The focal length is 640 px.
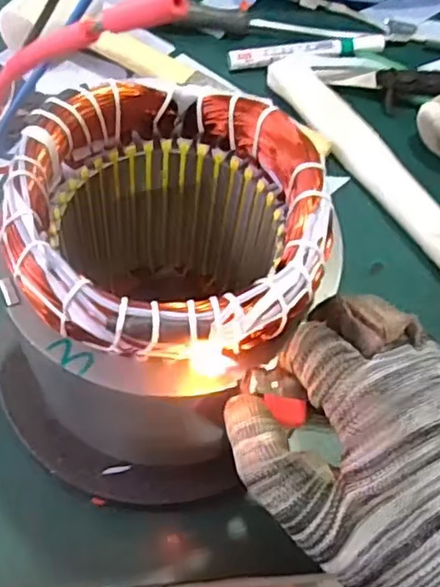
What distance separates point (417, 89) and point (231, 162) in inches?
11.39

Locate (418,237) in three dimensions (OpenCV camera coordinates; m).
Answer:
(0.141, -0.040, 0.474)

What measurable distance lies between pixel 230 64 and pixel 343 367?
395 millimetres

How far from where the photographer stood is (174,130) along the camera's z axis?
0.316 meters

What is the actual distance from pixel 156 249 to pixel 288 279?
158mm

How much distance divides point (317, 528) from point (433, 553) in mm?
39

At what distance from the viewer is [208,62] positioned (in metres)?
0.574

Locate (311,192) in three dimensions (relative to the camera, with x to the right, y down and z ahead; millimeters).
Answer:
(37, -42, 268)

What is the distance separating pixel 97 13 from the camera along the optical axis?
57.1 centimetres

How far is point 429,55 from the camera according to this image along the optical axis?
59.8cm

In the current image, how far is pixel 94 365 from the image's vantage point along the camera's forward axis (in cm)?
25.6

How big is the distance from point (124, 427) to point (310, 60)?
359 millimetres

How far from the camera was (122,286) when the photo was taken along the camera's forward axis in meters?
0.412

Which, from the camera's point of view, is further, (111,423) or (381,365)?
(111,423)

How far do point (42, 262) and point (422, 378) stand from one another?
14.9cm

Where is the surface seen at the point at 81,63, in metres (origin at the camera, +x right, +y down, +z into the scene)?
(-0.121, -0.200, 0.543)

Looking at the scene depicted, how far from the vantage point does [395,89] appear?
0.548m

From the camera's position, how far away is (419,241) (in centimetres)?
47.4

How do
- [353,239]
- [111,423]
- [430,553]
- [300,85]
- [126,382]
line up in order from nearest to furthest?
[430,553] < [126,382] < [111,423] < [353,239] < [300,85]

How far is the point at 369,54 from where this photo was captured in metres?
0.571

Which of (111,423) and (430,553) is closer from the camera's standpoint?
(430,553)

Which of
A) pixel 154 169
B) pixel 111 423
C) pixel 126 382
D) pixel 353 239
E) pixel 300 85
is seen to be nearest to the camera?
pixel 126 382
